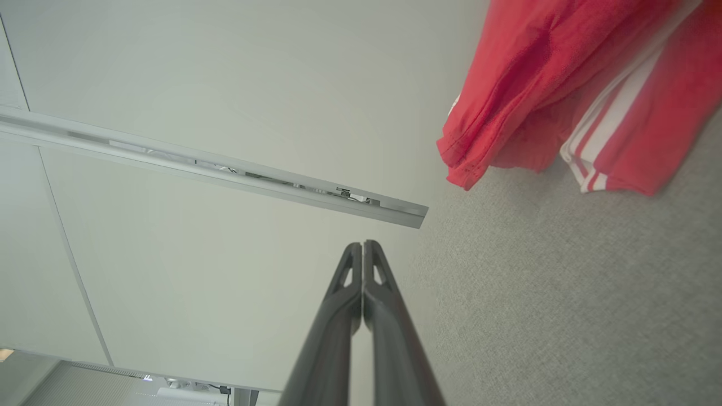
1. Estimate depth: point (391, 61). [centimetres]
The distance between the lens and point (391, 61) is 58.3 cm.
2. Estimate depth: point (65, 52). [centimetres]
The distance between the lens and point (65, 52) is 54.8 cm.
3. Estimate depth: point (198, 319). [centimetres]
The distance between the lens and point (198, 319) is 91.6 cm.
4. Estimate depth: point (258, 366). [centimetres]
The distance between the lens and point (258, 366) is 102.5 cm.
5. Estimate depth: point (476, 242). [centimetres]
The distance between the lens and point (476, 242) is 26.0 cm.
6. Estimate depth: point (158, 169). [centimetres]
The distance between the lens and point (158, 169) is 67.8 cm.
